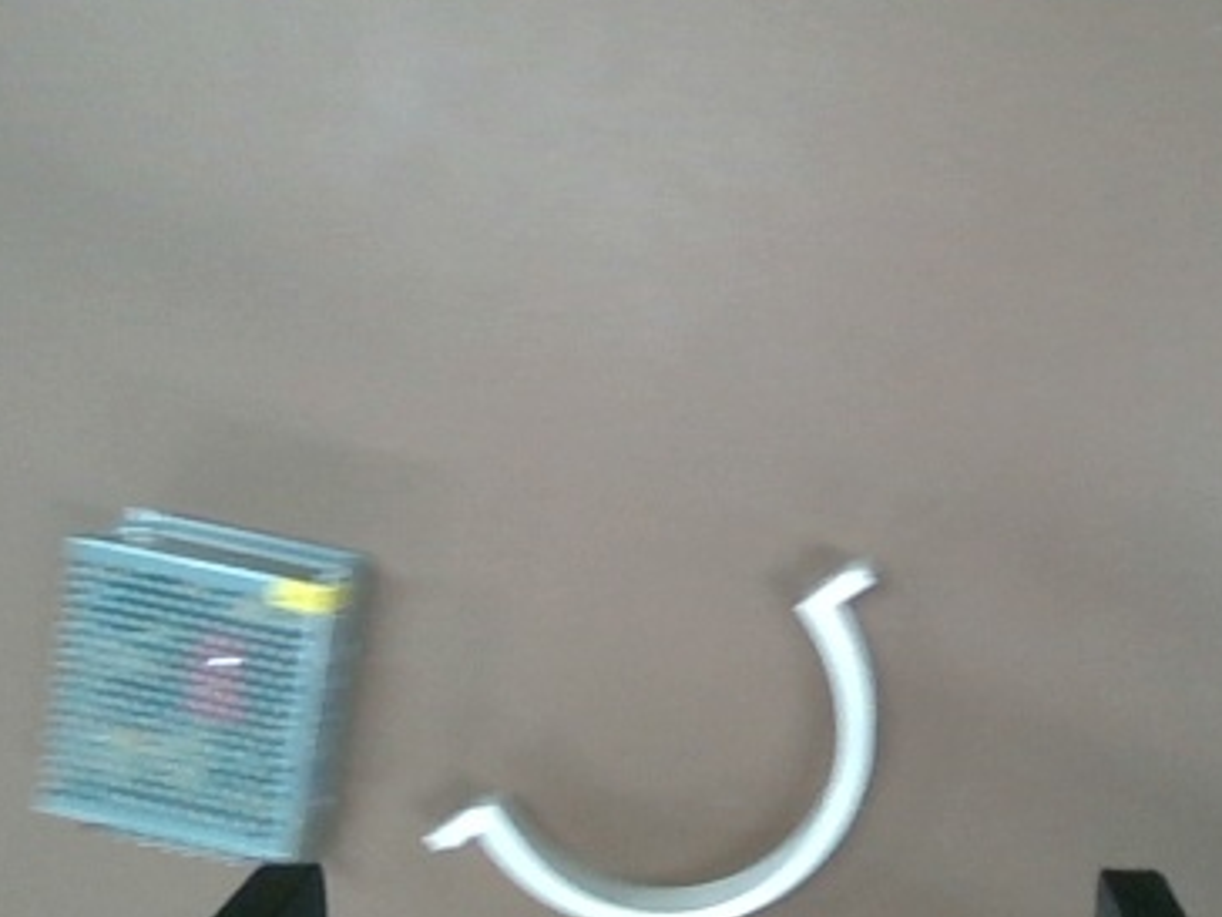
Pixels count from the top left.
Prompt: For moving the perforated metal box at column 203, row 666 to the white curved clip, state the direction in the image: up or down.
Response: Down.

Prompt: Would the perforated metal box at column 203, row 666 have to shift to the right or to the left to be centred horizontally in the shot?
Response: Right.

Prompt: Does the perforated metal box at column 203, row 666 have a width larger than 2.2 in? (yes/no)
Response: Yes.

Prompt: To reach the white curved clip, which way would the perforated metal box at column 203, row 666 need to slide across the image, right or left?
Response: Right.

